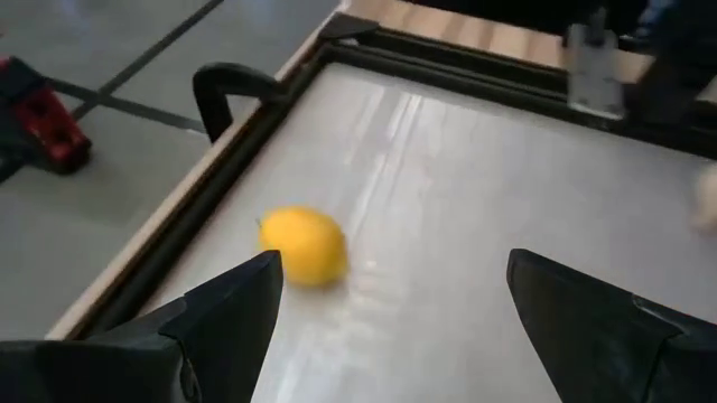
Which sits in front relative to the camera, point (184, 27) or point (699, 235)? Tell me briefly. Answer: It looks like point (699, 235) is nearer.
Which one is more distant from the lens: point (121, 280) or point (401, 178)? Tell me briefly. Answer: Point (401, 178) is farther.
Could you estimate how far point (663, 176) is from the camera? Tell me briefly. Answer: Somewhere near 34.3cm.
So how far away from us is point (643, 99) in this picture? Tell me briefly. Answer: 36.2cm from the camera.
